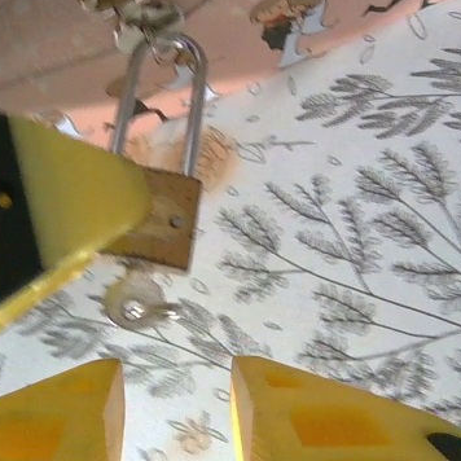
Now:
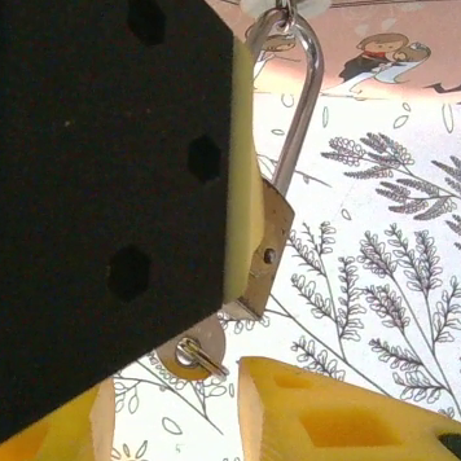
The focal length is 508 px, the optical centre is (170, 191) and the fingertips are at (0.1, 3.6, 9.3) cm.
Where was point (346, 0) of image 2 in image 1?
[195, 2]
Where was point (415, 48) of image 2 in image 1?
out of view
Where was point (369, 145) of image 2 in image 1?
[341, 90]
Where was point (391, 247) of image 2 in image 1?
[390, 172]
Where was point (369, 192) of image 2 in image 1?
[353, 131]
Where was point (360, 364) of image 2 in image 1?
[388, 293]
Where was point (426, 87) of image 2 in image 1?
[364, 14]
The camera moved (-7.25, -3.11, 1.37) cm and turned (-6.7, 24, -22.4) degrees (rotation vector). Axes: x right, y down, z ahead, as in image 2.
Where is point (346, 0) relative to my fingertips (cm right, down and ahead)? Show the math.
Same point in image 1: (195, 2)
Lens distortion: small
Without the rotation = (195, 2) rotated by (6.7, -24, 22.4) degrees = (67, -94)
Shift in x = 67 − 346 = -279 px
Pixels from centre = 67 − 170 = -103 px
Depth = (focal length × move right − pixels from centre × move ahead) ÷ shift = (508 × (-7.25) − (-103) × 1.37) ÷ (-279) = (-3683 − (-141.11)) ÷ (-279) = -3541.89 ÷ (-279) = 12.7 cm
Right of the camera = (x − centre x) × depth ÷ focal length = (346 − 170) × 12.7 ÷ 508 = 4.4 cm
Down from the camera = (y − centre y) × depth ÷ focal length = (0 − 191) × 12.7 ÷ 508 = -4.8 cm
From the fingertips = (right, down, depth) − fingertips = (4.4, -4.8, 12.7) − (0.1, 3.6, 9.3) = (4.3, -8.4, 3.4) cm
Between the fingers? no
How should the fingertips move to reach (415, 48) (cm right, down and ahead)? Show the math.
Same point in image 1: out of view, so can't triangulate
Estimated depth ≈ 15.0 cm
Right of the camera = (x − centre x) × depth ÷ focal length = (415 − 170) × 15.0 ÷ 508 = 7.2 cm
Down from the camera = (y − centre y) × depth ÷ focal length = (48 − 191) × 15.0 ÷ 508 = -4.2 cm
From the fingertips = (right, down, depth) − fingertips = (7.2, -4.2, 15.0) − (0.1, 3.6, 9.3) = (7.1, -7.8, 5.7) cm
Between the fingers? no
